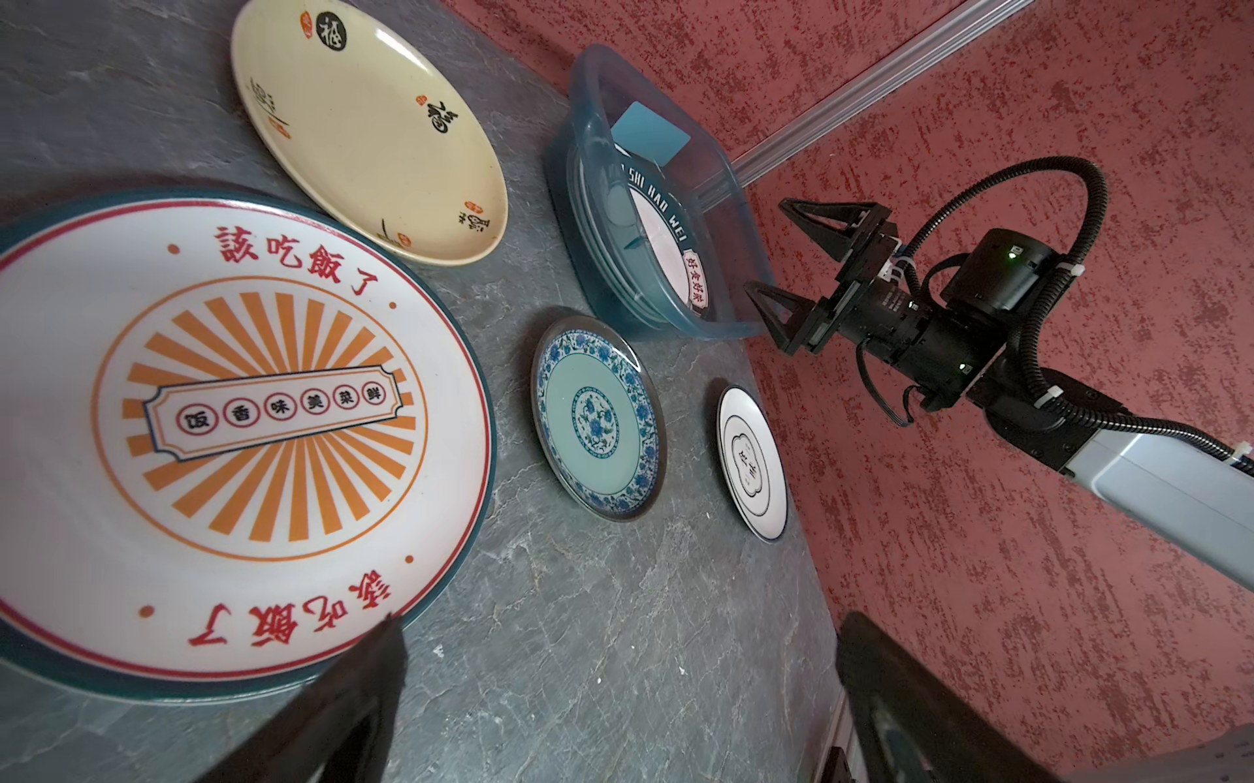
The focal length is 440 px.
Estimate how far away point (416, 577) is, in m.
0.197
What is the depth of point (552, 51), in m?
0.460
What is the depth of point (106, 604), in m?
0.132
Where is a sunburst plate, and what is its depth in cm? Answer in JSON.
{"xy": [258, 419], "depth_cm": 17.6}
